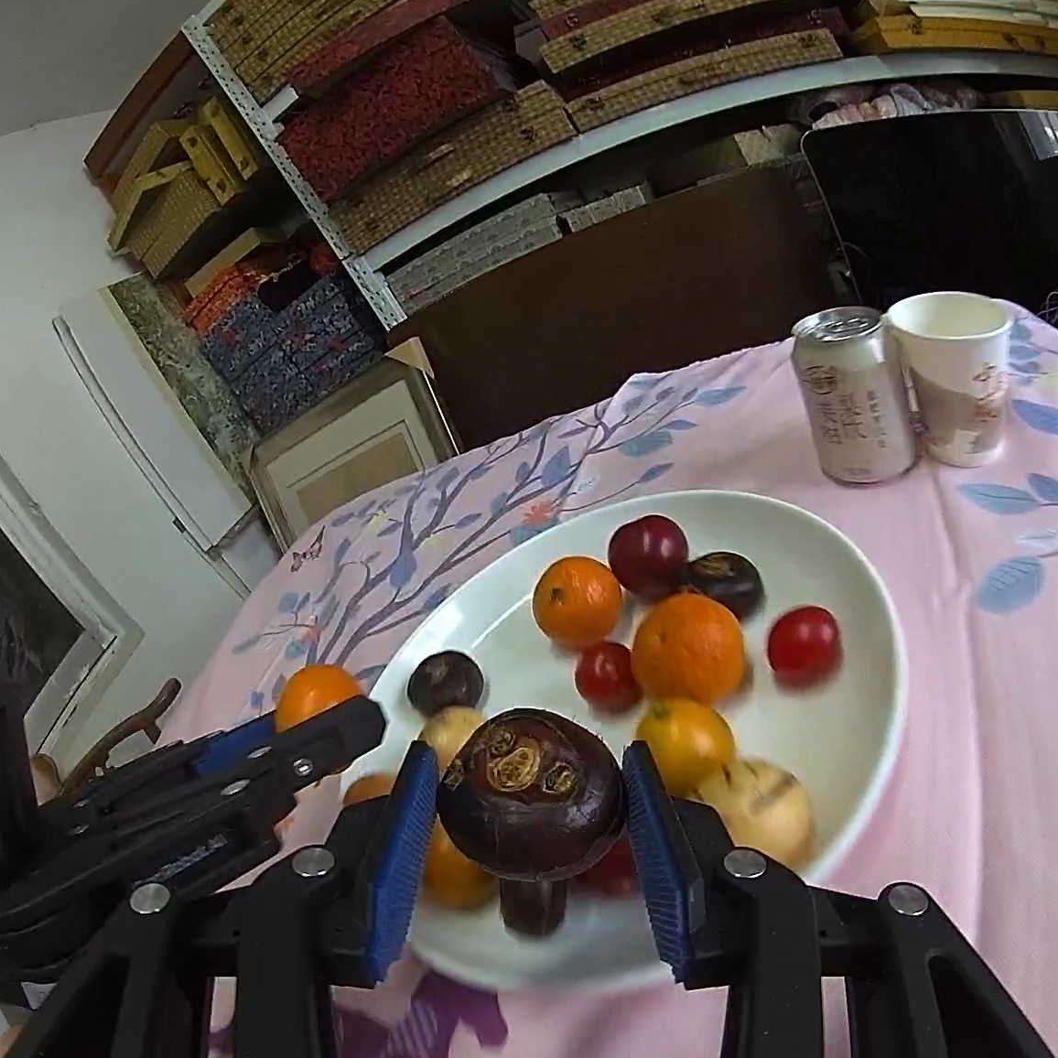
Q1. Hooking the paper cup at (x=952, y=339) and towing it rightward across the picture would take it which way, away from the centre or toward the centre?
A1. away from the centre

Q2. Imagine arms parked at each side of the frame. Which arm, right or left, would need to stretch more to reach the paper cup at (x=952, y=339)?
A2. left

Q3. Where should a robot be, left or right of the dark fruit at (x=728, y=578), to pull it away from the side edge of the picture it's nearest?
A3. left

